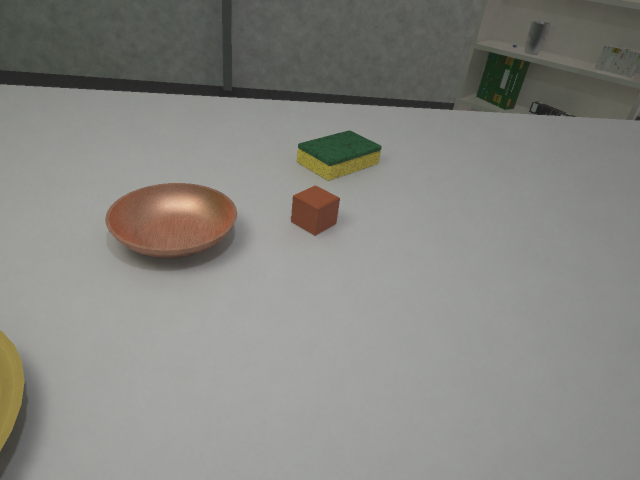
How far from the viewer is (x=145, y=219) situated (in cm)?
42.8

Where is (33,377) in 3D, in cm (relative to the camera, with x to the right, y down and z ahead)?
(-18.0, 8.6, 28.6)

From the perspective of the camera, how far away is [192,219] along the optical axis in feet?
1.45

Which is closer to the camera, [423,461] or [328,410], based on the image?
[423,461]

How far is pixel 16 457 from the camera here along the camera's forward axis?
24.5 centimetres

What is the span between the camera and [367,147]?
573 mm

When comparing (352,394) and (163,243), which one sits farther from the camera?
(163,243)

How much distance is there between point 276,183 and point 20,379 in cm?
32.6

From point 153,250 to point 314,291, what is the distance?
0.437 ft

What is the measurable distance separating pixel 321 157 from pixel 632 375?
363 millimetres

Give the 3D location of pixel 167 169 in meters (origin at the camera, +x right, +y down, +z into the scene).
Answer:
(-0.176, -0.081, 0.526)

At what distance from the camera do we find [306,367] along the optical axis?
1.032ft

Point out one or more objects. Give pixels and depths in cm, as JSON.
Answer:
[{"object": "cube", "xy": [315, 210], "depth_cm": 43.0}, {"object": "bowl", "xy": [171, 219], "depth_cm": 43.7}]

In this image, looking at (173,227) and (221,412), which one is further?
(173,227)

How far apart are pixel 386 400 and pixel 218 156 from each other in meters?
0.38

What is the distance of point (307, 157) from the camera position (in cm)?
55.5

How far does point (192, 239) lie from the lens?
414 mm

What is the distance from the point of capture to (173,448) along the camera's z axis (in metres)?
0.26
